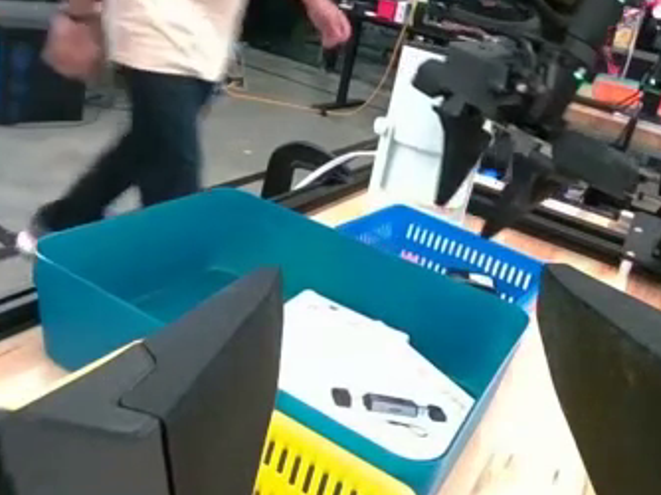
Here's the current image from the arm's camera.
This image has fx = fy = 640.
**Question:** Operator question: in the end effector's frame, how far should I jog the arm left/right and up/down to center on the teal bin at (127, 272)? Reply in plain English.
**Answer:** You'd move 16.6 cm left and 14.8 cm down.

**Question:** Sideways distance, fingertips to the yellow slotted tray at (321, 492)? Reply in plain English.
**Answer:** Probably 2.6 cm left.

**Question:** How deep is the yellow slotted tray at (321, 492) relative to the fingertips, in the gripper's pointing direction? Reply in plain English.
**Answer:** 11.4 cm along the approach axis.

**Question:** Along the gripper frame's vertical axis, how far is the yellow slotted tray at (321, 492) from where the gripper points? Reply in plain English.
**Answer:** Looks like 16.1 cm down.

